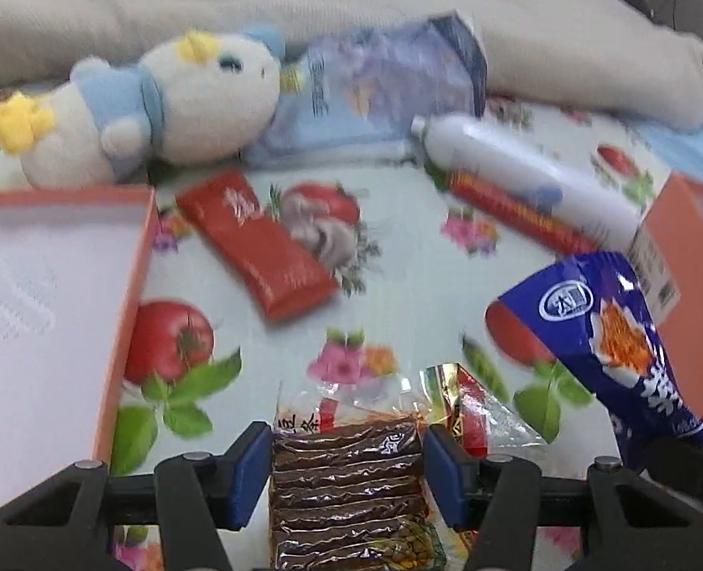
What's the camera depth reading for the red sachet at <255, 241>? Reply in plain English.
Answer:
It's about 347 mm away.
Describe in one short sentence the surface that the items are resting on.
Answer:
The items rest on a pale covering printed with fruit, leaves and flowers.
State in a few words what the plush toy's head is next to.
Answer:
A pale blue bag
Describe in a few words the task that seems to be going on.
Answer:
Picking up a packaged snack
camera to point <604, 30> longer than camera to the white-and-blue plush toy at <151, 109>? Answer yes or no.
Answer:
yes
Can you tell how far the pink tray at <131, 274> is from the camera? Reply in plain English.
Answer:
Roughly 280 mm from the viewpoint.
